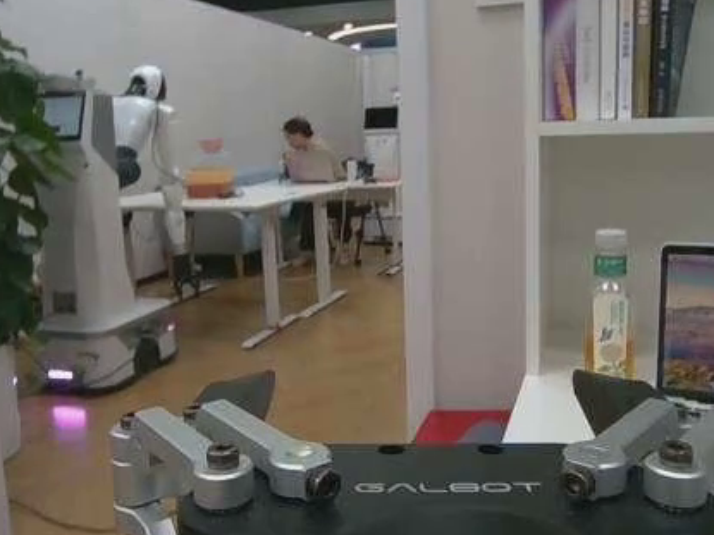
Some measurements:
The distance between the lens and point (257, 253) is 5009 mm.
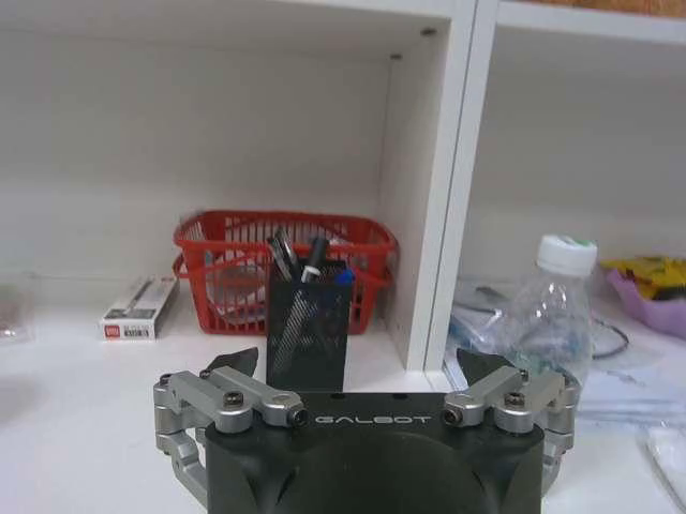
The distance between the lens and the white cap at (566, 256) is 252 mm.
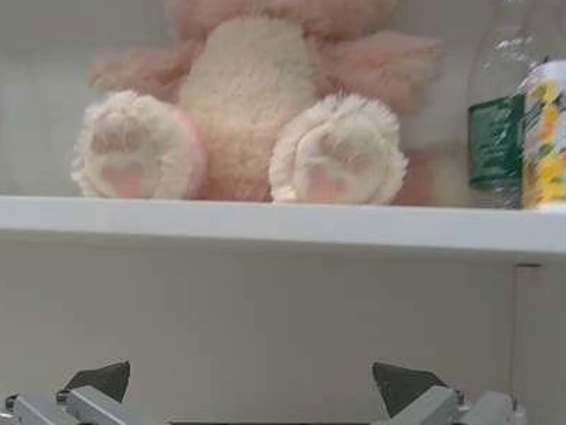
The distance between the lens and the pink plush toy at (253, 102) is 373 mm.
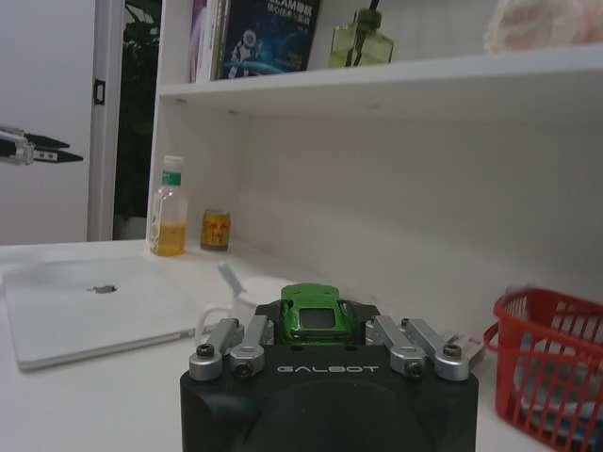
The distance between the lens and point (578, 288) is 466 mm.
